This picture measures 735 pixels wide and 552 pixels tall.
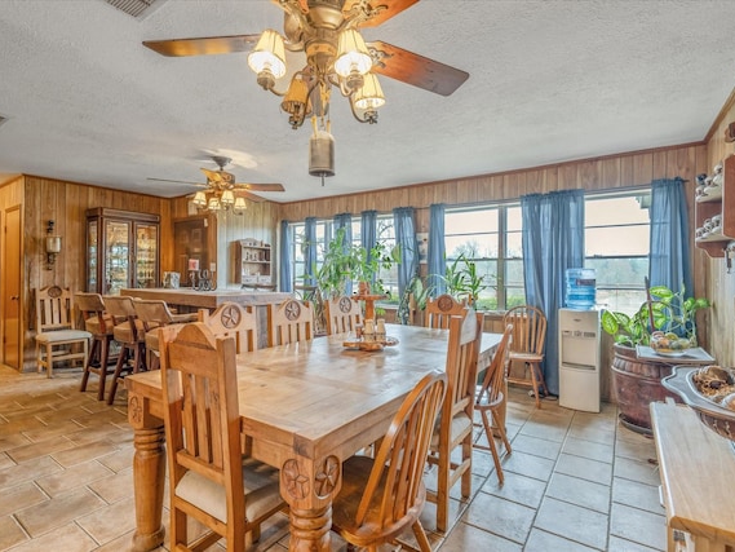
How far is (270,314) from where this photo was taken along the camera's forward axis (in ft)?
8.76

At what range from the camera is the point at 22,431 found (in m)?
3.16

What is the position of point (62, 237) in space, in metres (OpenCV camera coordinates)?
(-4.18, -0.53, 5.38)

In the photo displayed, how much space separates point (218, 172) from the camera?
3933 millimetres

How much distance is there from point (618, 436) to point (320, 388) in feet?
9.07

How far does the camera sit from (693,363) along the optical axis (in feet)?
9.12

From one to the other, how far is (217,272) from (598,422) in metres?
5.23

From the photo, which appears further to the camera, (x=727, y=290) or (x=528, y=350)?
(x=528, y=350)

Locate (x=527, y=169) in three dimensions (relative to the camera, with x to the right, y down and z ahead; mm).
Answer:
(1829, -1210, 4433)

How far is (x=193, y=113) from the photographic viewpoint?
3.00 m

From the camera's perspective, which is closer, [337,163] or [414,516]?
[414,516]

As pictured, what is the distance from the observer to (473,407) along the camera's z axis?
217 centimetres

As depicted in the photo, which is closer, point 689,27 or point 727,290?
point 689,27

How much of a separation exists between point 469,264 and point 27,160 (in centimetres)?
515

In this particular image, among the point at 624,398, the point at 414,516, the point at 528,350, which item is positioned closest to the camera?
the point at 414,516

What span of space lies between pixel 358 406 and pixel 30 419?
11.7 ft

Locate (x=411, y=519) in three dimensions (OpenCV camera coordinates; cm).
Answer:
(15, 85, 136)

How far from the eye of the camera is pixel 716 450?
1.17 meters

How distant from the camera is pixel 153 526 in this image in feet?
5.91

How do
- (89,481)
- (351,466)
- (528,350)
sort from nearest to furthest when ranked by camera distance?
(351,466), (89,481), (528,350)

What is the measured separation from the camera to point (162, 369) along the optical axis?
1431 mm

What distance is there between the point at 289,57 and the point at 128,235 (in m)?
4.82

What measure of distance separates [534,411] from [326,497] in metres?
3.12
